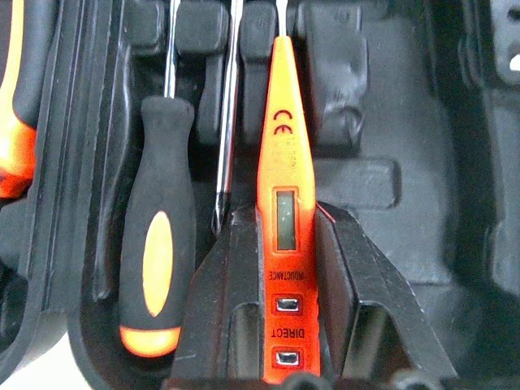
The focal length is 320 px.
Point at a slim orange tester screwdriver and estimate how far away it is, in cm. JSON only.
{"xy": [284, 138], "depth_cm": 9.3}
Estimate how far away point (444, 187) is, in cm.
11.0
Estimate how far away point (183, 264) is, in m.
0.10
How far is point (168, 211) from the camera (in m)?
0.10
